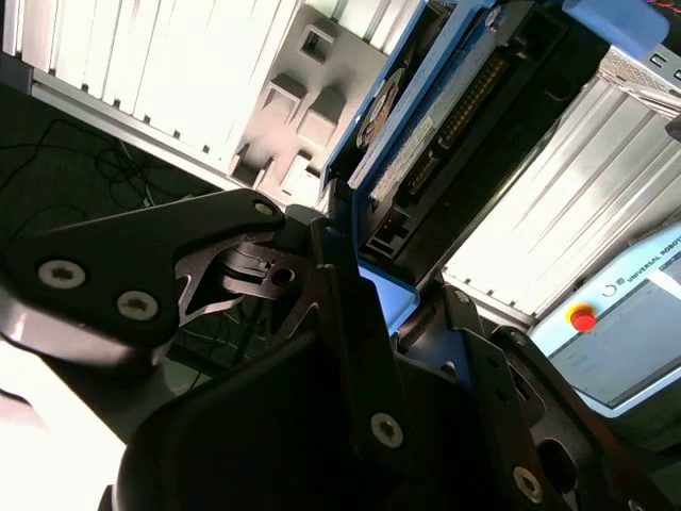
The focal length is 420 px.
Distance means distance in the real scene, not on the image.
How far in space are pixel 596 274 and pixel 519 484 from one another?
56.8 cm

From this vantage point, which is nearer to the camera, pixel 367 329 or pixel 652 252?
pixel 367 329

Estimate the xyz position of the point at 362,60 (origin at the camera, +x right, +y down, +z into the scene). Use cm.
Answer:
(2.6, -21.1, 45.9)

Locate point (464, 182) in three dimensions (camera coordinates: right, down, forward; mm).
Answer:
(36, -20, 120)

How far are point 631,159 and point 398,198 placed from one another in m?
0.51

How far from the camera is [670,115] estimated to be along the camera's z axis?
43.9 centimetres

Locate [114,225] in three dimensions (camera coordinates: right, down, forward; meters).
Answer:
(-0.044, -0.005, 0.081)

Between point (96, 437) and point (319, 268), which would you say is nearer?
point (96, 437)

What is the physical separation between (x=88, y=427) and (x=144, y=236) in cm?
3.5

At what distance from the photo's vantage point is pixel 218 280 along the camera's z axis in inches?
4.35

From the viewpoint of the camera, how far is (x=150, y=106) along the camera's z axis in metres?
0.52

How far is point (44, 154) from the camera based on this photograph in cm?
145.7

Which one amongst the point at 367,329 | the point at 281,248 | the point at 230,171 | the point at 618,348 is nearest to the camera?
the point at 367,329

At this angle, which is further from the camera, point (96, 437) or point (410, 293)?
point (410, 293)

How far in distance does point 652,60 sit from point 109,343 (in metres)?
0.37

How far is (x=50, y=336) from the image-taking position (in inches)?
2.51

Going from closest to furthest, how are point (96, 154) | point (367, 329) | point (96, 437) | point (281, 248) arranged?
point (96, 437), point (367, 329), point (281, 248), point (96, 154)

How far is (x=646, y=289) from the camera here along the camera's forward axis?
0.55 m

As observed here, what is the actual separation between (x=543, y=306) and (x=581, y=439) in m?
0.57

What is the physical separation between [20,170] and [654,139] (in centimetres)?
181.9

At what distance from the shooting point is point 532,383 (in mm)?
112

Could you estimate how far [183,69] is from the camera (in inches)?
19.21

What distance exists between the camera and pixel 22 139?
4.707 ft
